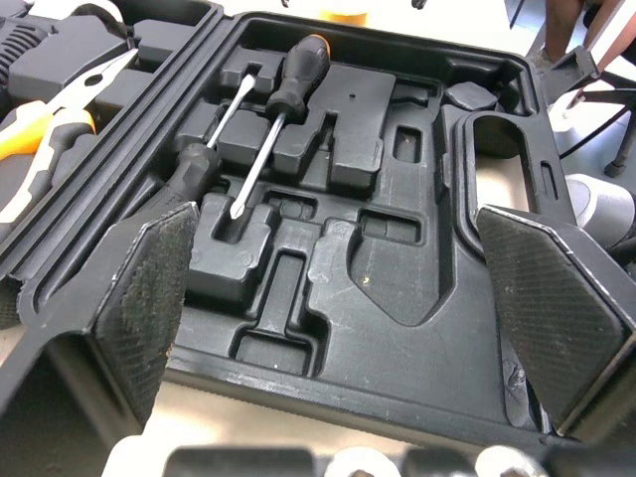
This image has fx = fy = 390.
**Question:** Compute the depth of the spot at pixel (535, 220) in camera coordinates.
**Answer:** 8.0 centimeters

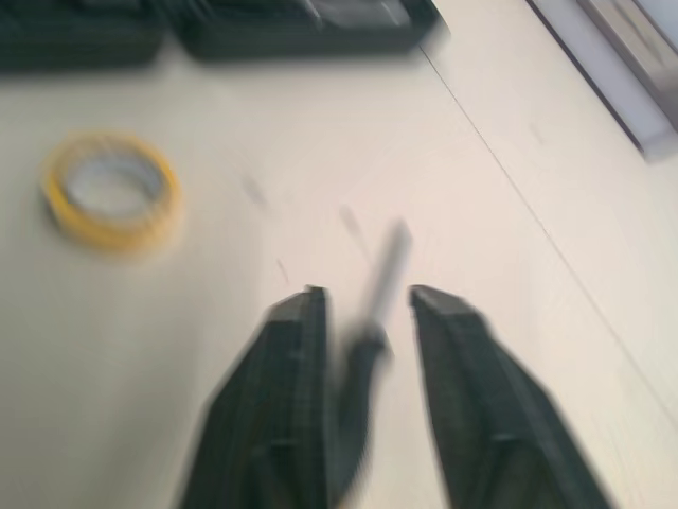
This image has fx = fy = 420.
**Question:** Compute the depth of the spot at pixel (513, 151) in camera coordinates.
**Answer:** 31.4 centimeters

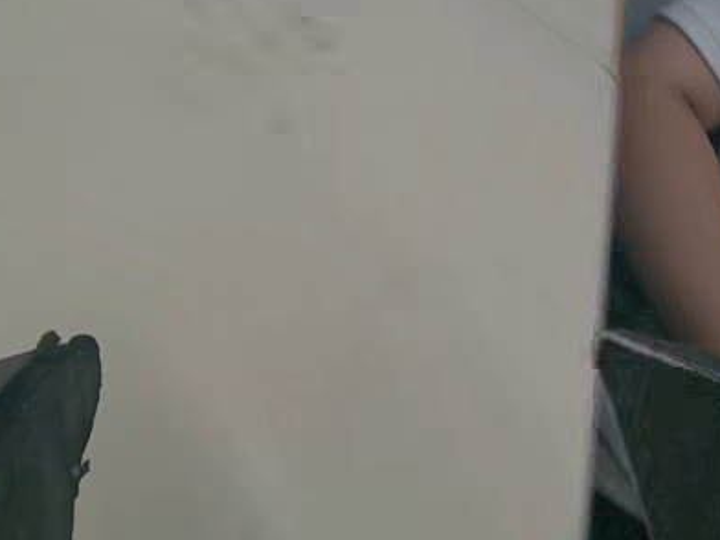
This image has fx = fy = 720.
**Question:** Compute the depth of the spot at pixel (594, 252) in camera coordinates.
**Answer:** 26.6 centimeters

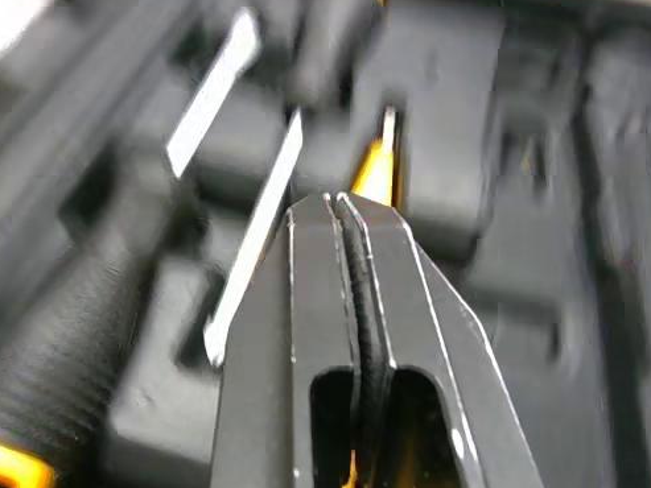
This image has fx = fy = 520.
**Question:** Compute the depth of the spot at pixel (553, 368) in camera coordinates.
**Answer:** 12.4 centimeters

